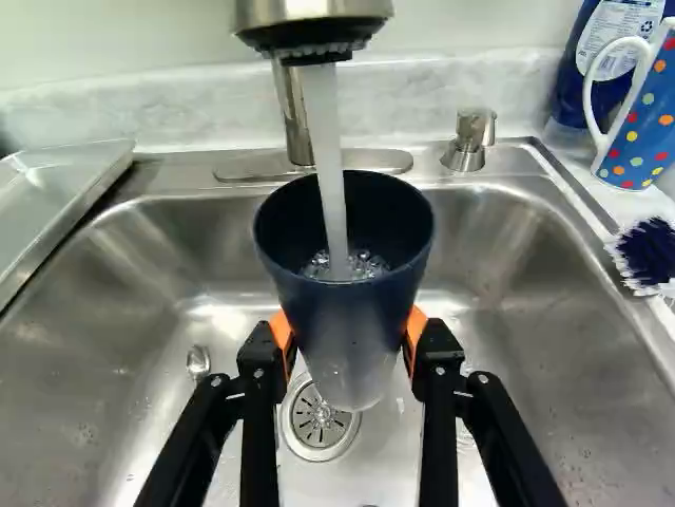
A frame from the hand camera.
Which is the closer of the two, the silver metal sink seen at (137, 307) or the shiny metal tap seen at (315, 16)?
shiny metal tap

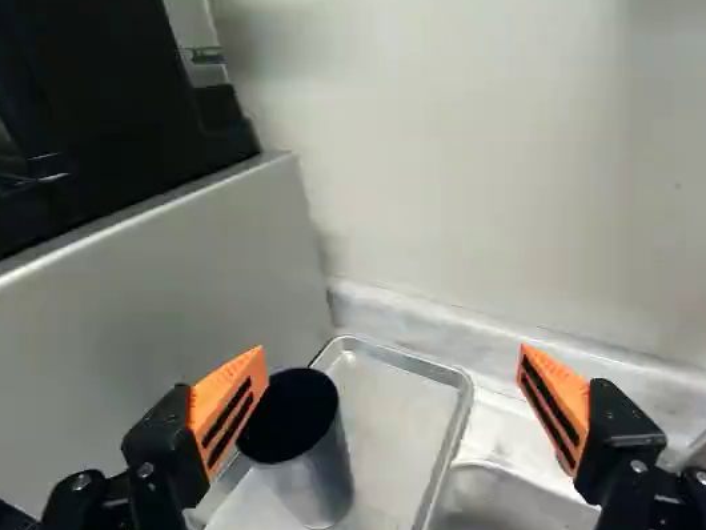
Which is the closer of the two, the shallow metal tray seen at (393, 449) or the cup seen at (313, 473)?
cup

